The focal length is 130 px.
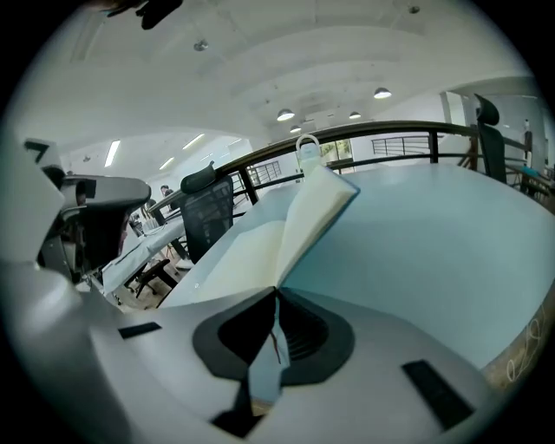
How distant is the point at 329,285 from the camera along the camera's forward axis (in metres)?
0.152

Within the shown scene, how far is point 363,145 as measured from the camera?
5416 mm

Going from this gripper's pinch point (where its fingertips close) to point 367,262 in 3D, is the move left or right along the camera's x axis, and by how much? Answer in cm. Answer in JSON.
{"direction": "right", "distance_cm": 13.0}

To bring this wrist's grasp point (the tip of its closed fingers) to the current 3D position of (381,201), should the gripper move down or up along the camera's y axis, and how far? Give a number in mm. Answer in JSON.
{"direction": "up", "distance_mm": 105}

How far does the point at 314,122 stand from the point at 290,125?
1064 millimetres

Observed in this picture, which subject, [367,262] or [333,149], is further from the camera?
[333,149]

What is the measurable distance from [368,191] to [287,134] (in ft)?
21.439

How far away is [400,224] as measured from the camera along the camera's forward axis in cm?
19.3

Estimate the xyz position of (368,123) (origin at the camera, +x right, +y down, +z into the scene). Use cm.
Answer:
(51.7, -57.5, 56.8)

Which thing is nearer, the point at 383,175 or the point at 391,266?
the point at 391,266

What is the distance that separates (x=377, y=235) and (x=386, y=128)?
2.674ft

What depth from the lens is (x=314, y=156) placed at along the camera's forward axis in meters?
0.454

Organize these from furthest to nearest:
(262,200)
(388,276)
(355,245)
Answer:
(262,200) > (355,245) > (388,276)

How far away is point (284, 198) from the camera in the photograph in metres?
0.543

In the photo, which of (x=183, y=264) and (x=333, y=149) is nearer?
(x=183, y=264)

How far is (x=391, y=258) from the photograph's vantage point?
0.477 ft

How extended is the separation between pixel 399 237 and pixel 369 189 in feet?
0.845

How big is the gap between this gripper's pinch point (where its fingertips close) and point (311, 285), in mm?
80

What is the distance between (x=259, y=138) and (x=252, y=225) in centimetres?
583.0

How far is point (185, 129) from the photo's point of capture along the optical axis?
1.820m

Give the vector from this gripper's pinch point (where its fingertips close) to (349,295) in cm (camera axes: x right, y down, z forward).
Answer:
(8.8, 3.2, 2.3)

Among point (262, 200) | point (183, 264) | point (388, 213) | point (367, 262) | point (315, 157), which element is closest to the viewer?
point (367, 262)

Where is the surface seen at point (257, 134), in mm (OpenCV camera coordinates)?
(-901, -3485, 4628)

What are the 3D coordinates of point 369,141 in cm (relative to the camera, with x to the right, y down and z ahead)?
(464.4, -412.8, 531.7)

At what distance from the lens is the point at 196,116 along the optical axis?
6.381ft

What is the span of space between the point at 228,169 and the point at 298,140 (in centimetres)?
60.2

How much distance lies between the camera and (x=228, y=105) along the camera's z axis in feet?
9.386
